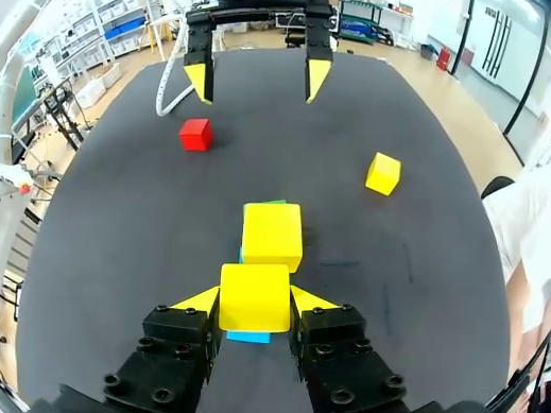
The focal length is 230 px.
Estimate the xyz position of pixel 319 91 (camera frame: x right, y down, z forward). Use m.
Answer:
(0.077, -0.196, 0.345)

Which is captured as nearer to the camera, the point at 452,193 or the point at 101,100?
the point at 452,193

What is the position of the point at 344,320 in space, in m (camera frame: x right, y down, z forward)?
(0.027, 0.043, 0.075)

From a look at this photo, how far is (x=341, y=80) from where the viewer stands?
1.225ft

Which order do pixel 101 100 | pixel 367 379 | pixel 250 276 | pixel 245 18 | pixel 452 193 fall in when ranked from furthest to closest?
pixel 101 100 → pixel 452 193 → pixel 245 18 → pixel 250 276 → pixel 367 379

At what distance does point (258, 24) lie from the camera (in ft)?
9.08

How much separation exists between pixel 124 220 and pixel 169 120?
0.18 meters

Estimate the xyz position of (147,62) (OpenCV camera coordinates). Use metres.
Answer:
(-1.834, -2.128, 2.374)

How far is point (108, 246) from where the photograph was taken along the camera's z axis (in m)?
0.20

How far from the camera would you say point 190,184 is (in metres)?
0.24

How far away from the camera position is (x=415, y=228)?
0.21m

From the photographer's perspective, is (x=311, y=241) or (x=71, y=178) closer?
(x=311, y=241)

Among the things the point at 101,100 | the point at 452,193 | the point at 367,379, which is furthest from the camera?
the point at 101,100

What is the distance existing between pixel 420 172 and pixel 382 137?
7.5 cm

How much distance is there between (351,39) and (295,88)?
3719 millimetres

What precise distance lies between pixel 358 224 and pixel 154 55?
377.9cm

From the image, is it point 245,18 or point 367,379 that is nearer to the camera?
point 367,379

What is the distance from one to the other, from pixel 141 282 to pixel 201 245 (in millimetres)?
71

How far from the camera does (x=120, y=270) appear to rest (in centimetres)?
18.2

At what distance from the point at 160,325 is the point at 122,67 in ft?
13.27

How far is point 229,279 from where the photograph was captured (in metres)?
0.10

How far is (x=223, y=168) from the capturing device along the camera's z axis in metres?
0.25

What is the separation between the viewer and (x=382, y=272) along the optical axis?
187mm
